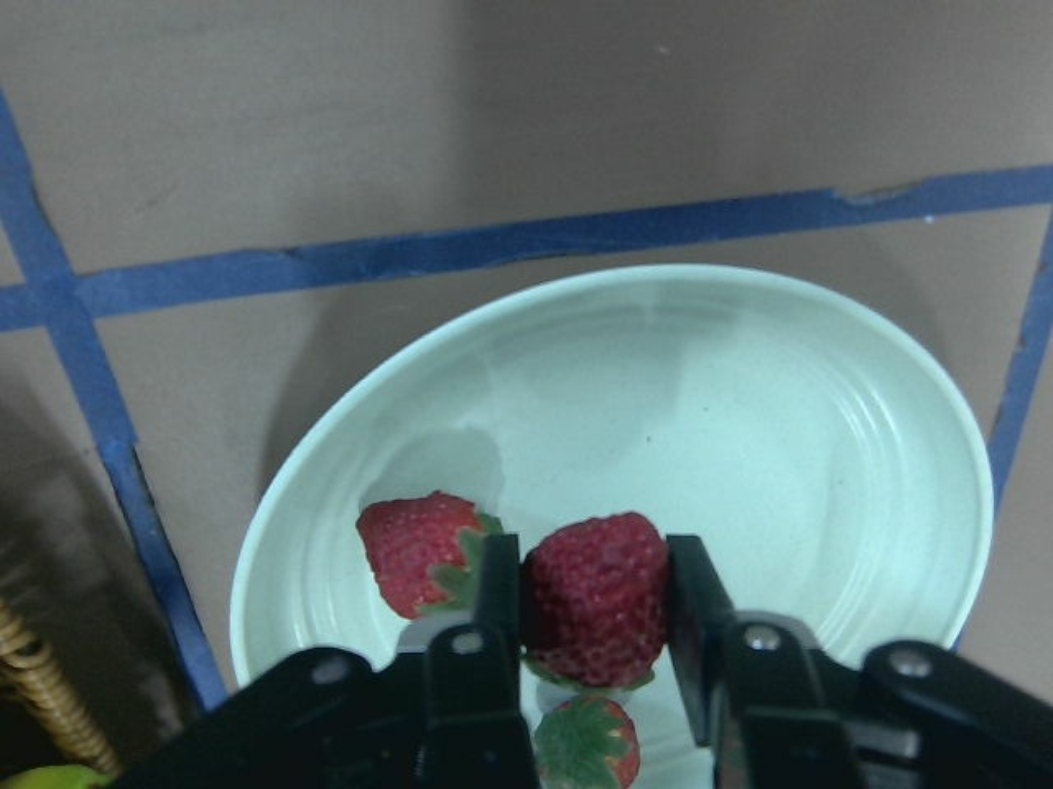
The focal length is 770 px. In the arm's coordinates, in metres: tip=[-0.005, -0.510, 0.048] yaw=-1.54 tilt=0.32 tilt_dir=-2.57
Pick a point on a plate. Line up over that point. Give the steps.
Plate: pixel (744, 406)
Where the gripper would land: (595, 578)
Gap right in the picture: about 0.046 m
Gap up in the picture: about 0.015 m
Picture right, in the arm's axes = (cos(yaw), sin(yaw)) = (cos(-1.54), sin(-1.54)) = (0.031, -1.000)
Picture up, in the arm's axes = (-sin(yaw), cos(yaw)) = (1.000, 0.031)
Move = gap right * picture right + gap up * picture up = 0.046 * (0.031, -1.000) + 0.015 * (1.000, 0.031) = (0.016, -0.046) m
New position = tip + move = (-0.005, -0.510) + (0.016, -0.046) = (0.011, -0.556) m
Distance to move = sqrt(0.016^2 + (-0.046)^2) = 0.049 m
Lined up before moving (within 0.02 m)? 0.049 >= 0.02, so no
